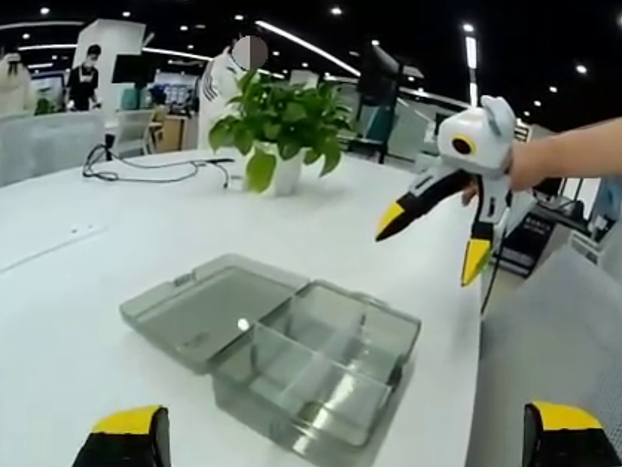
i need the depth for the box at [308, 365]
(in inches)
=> 8.5
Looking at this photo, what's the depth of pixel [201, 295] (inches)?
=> 11.5
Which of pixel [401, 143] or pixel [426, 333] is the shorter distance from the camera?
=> pixel [426, 333]
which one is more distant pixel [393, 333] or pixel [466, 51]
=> pixel [466, 51]
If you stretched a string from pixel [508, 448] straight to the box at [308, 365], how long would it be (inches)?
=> 7.3
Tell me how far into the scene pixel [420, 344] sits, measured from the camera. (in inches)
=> 12.1
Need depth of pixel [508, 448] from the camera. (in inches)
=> 6.8
